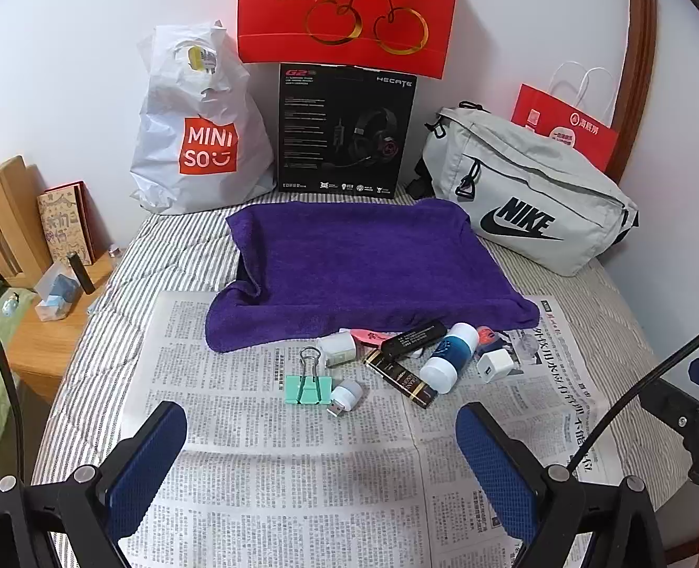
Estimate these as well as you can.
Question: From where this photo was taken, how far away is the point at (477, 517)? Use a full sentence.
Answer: From where the picture was taken, the point at (477, 517) is about 8.1 in away.

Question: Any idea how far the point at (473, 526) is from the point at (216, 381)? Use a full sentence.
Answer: The distance of the point at (473, 526) from the point at (216, 381) is about 10.7 in.

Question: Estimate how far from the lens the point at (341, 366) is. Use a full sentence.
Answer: The point at (341, 366) lies at roughly 12.3 in from the camera.

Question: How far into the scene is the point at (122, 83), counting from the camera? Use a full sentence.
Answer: Looking through the camera, the point at (122, 83) is about 16.9 in away.

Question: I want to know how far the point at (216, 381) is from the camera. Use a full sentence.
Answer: The picture puts the point at (216, 381) at a depth of 11.0 in.

